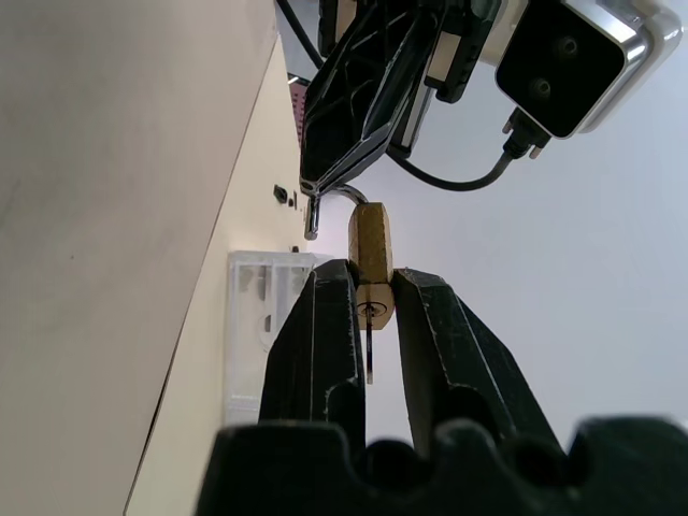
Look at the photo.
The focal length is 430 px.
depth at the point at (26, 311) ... 0.17 m
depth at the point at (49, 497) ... 0.19 m
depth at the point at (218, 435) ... 0.06 m
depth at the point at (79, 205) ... 0.20 m
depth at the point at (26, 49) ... 0.16 m
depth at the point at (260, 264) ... 0.43 m
